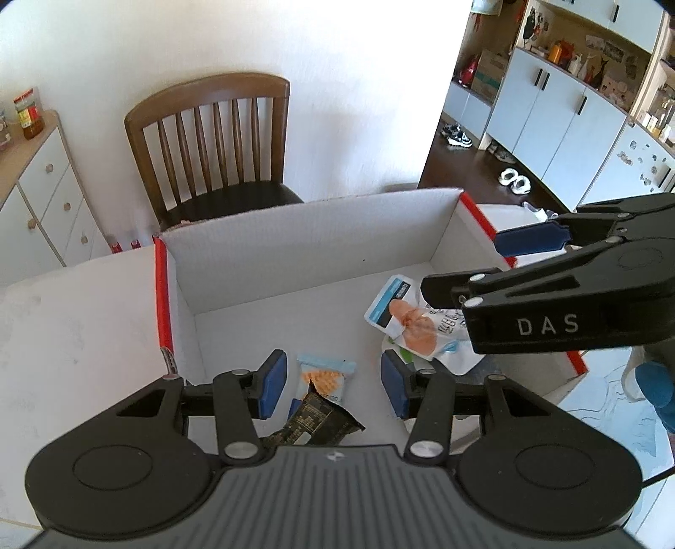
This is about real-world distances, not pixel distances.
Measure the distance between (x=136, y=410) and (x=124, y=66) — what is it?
907mm

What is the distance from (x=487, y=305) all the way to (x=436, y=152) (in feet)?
7.73

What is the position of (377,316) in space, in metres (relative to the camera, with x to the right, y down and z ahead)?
(0.036, 0.029, 0.258)

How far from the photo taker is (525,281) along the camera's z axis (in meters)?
0.10

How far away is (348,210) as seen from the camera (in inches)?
10.09

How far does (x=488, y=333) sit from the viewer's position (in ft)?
0.34

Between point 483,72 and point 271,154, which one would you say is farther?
point 483,72

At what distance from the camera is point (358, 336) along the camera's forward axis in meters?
0.30

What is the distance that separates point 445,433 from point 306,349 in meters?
0.23

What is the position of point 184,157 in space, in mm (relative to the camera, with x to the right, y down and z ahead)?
(-423, -348, 768)

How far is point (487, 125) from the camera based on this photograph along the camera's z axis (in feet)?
6.88

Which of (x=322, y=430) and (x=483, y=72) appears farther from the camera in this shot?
(x=483, y=72)

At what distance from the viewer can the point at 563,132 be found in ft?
4.82

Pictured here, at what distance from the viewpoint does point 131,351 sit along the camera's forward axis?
0.26 meters

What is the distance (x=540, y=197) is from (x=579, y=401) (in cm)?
214.3

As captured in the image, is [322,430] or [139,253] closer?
[322,430]

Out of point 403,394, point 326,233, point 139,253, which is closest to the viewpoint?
point 403,394

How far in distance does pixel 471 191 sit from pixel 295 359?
1.96 m

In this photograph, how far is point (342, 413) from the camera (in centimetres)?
21.3

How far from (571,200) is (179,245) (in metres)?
2.23

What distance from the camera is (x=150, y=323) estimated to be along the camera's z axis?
276 mm

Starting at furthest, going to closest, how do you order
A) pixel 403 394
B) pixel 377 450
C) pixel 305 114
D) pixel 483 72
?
1. pixel 483 72
2. pixel 305 114
3. pixel 403 394
4. pixel 377 450

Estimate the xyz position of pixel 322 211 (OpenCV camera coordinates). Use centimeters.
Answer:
(-1.0, -5.6, 24.7)
